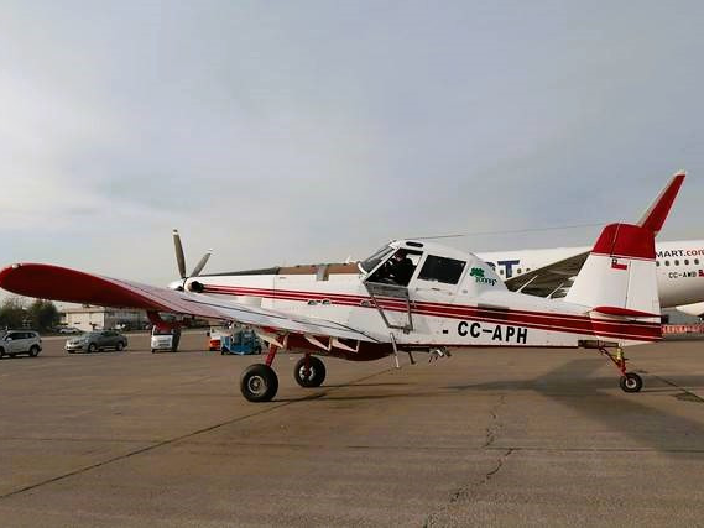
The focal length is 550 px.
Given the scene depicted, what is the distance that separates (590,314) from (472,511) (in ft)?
23.8

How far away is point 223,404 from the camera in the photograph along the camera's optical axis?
10.3m

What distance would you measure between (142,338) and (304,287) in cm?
6401

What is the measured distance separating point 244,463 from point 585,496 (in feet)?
11.3

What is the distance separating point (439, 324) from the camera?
10640mm

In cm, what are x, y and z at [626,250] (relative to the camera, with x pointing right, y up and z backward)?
(535, 26, -1060)

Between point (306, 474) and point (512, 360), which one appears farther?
point (512, 360)

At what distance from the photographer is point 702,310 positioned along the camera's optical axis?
60828 millimetres

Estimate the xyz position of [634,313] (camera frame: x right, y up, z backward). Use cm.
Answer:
(536, -94, -1035)

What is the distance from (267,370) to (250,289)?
1922 mm

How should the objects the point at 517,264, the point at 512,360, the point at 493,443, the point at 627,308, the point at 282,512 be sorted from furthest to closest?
the point at 517,264 → the point at 512,360 → the point at 627,308 → the point at 493,443 → the point at 282,512

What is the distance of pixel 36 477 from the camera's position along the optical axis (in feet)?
18.5

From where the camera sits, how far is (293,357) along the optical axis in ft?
82.6

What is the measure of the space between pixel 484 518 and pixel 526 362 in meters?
15.7

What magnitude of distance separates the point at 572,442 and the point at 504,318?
4.04 meters

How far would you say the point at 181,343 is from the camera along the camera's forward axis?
49198 mm

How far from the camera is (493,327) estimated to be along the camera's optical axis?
10.5 m

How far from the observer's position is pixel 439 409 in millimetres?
9294

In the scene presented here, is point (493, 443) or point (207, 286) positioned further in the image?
point (207, 286)

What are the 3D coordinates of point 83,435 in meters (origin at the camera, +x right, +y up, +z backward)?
(-3.73, -2.39, -7.80)

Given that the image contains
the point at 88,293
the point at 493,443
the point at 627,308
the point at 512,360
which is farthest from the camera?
the point at 512,360

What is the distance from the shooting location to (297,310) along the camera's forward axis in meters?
11.3

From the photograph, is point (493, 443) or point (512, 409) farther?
point (512, 409)
